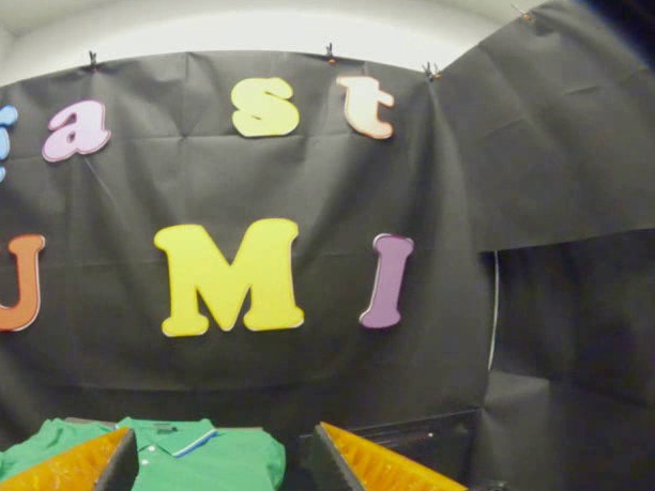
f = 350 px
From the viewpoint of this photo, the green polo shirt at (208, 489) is 29 cm away.
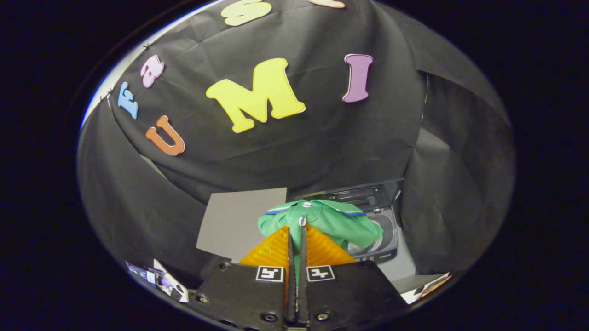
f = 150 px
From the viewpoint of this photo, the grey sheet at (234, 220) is 47 cm away.
